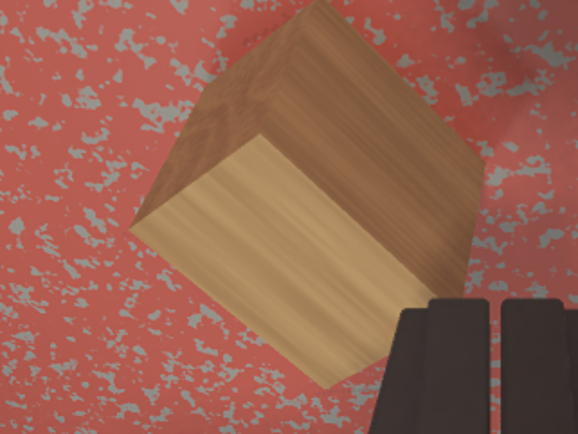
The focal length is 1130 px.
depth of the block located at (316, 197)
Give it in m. Approximately 0.13 meters
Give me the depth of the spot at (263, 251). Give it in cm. Approximately 14 centimeters
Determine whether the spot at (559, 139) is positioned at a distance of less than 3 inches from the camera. No
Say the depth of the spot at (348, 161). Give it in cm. Approximately 14 centimeters
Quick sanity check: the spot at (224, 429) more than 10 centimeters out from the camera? Yes
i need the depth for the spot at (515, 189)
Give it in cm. Approximately 16 centimeters
